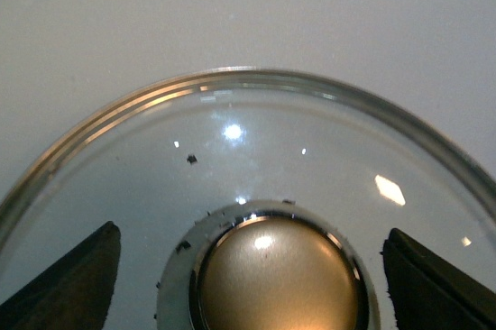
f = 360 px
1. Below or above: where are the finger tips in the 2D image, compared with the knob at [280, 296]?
above
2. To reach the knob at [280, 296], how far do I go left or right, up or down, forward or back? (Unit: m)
0.006 m right; 0.000 m down; 0.020 m back
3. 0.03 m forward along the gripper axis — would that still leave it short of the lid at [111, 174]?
yes
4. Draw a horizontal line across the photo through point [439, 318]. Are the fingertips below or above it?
above
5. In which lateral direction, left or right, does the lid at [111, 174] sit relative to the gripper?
left
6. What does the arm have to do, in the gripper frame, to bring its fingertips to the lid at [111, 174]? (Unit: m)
0.060 m left; 0.024 m down; 0.071 m forward
